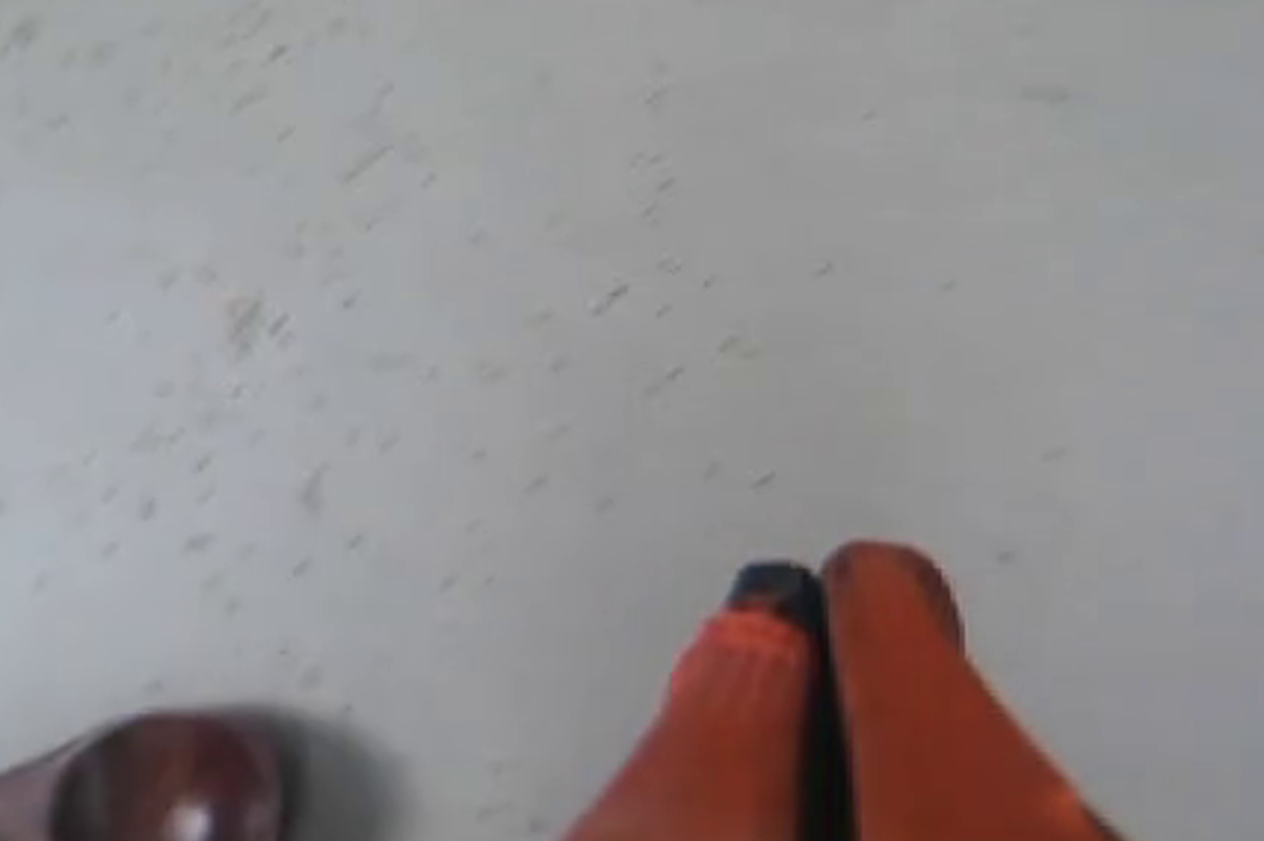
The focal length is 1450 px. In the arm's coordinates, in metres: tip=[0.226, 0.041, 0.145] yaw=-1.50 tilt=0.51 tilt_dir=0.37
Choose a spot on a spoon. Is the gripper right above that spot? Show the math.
Spoon: pixel (152, 815)
Going straight down, the gripper lands at: (935, 568)
Error right in the image ≈ -0.142 m
Error up in the image ≈ -0.046 m
Image right, in the arm's axes = (cos(yaw), sin(yaw)) = (cos(-1.50), sin(-1.50)) = (0.071, -0.997)
Image up, in the arm's axes = (-sin(yaw), cos(yaw)) = (0.997, 0.071)
Move = error right · image right + error up · image up = -0.142 · (0.071, -0.997) + (-0.046) · (0.997, 0.071) = (-0.056, 0.138) m
Target = tip + move = (0.226, 0.041) + (-0.056, 0.138) = (0.170, 0.179) m
Length of the move = √((-0.056)² + 0.138²) = 0.149 m
Lined up (within 0.02 m)? 0.149 ≥ 0.02, so no
